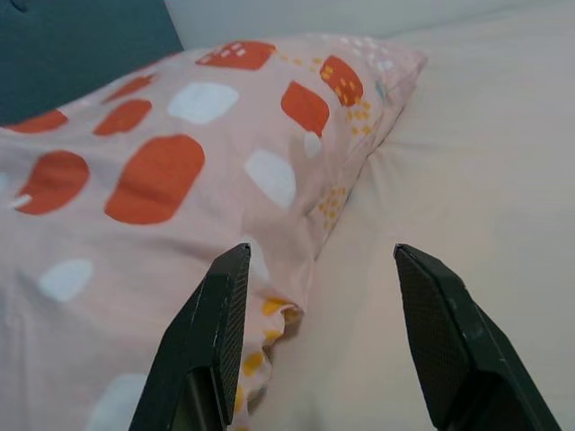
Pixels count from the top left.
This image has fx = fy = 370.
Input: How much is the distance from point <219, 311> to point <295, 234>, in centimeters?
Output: Approximately 17.8 cm
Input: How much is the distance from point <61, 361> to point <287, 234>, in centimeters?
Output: Approximately 14.3 cm
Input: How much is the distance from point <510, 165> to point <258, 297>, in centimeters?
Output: Approximately 29.5 cm
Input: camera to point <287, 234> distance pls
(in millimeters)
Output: Approximately 247 mm
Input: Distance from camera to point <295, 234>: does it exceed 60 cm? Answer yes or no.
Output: No
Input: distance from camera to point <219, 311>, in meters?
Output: Approximately 0.077 m
